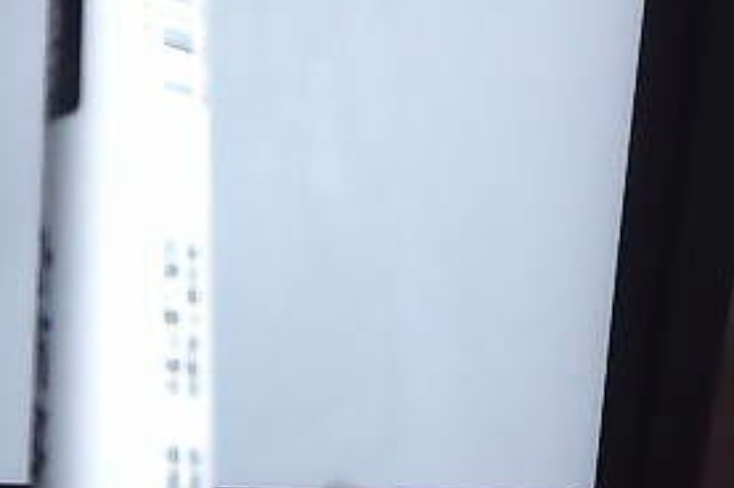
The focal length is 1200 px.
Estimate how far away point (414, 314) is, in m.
0.47
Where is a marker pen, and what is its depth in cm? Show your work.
Location: (125, 176)
Edges: (47, 176), (214, 183)
Size in the image = √((214 - 47)² + (183 - 176)²) = 167 px
True size ≈ 1.5 cm
Distance from the camera = focal length × true size / size in the image = 1200 × 1.5 / 167 = 10.8 cm
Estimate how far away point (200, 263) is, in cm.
10.4
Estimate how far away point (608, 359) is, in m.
0.47
